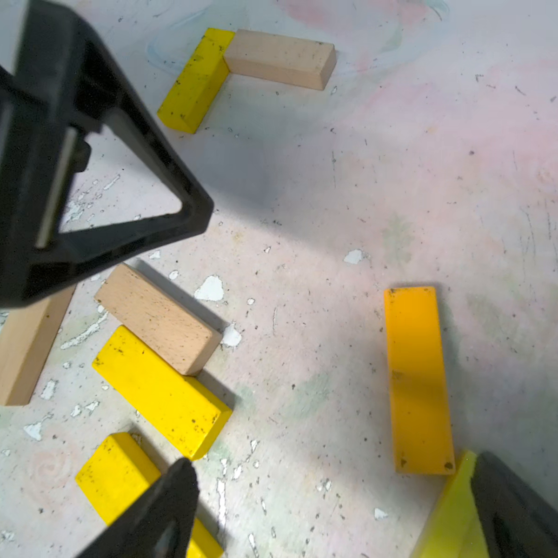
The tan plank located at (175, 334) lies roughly 14.1cm from the fingertips.
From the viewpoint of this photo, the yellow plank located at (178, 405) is 18.2cm away.
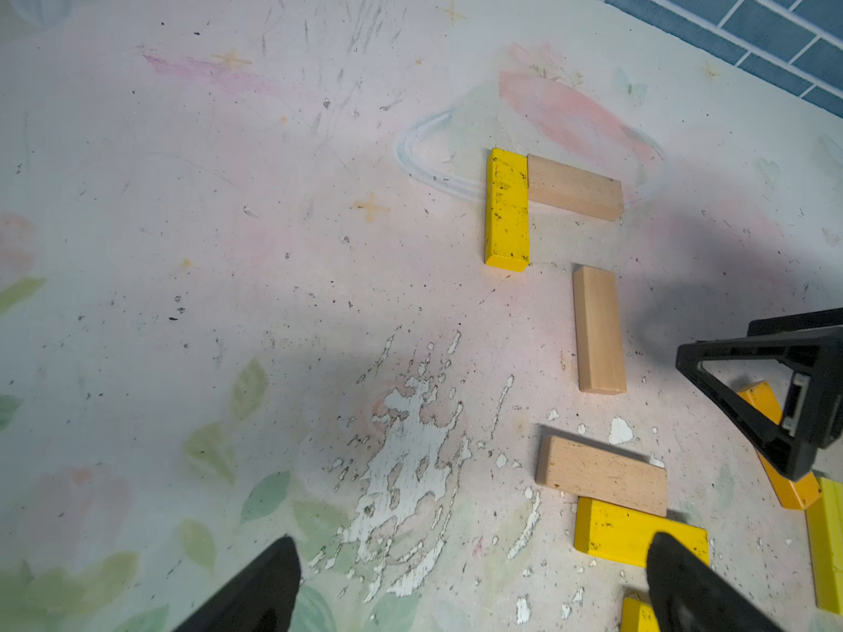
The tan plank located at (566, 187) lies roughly 26.3cm from the fingertips.
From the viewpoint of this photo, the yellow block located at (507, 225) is 25.7cm away.
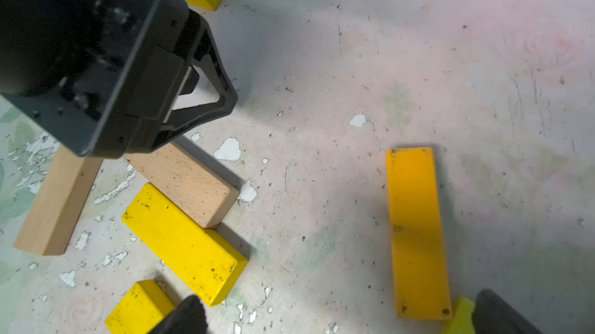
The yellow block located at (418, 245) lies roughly 8.3cm from the fingertips.
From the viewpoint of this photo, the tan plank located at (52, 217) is 21.0cm away.
